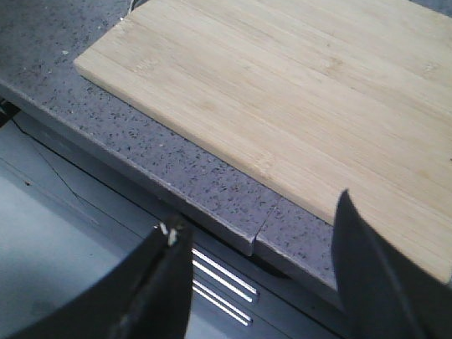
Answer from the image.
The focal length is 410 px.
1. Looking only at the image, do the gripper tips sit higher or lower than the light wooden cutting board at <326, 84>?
lower
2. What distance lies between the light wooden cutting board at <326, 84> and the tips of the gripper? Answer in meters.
0.248
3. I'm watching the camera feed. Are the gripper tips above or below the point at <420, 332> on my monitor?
above
